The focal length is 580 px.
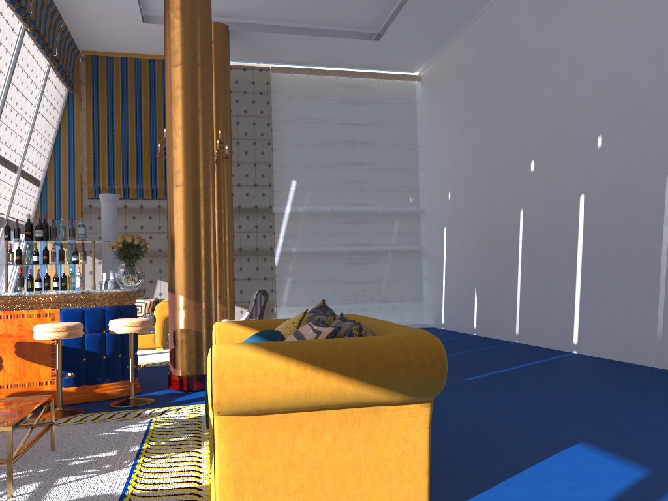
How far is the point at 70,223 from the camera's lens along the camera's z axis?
21.6 ft

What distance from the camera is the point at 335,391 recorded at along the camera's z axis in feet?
7.66

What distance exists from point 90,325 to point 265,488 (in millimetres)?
3780

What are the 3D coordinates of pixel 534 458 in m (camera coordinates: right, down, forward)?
(1.11, 1.19, 3.42)

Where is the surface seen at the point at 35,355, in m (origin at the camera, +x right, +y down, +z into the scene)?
(-2.85, 0.90, 5.30)

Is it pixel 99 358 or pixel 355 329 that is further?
pixel 99 358

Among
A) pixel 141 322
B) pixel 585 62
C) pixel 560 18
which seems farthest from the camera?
pixel 560 18

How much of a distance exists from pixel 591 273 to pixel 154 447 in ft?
19.5

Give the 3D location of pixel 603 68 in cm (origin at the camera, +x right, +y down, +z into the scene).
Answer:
(324, -237, 731)

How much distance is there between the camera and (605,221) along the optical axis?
24.0ft

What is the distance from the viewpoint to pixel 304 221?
12507mm

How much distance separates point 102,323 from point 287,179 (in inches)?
288

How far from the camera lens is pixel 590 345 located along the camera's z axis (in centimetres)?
765

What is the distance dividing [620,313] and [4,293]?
264 inches

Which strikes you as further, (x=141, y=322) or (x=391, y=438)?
(x=141, y=322)

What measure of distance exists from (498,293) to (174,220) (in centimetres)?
605

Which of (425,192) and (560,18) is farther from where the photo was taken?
(425,192)

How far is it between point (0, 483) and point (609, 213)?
6823 millimetres

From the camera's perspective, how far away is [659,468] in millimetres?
3184

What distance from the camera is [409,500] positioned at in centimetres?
255

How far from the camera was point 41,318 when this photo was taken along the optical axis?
5.33 metres

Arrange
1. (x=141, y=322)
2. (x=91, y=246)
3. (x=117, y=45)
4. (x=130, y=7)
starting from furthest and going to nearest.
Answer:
(x=117, y=45)
(x=130, y=7)
(x=91, y=246)
(x=141, y=322)

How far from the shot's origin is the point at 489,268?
405 inches
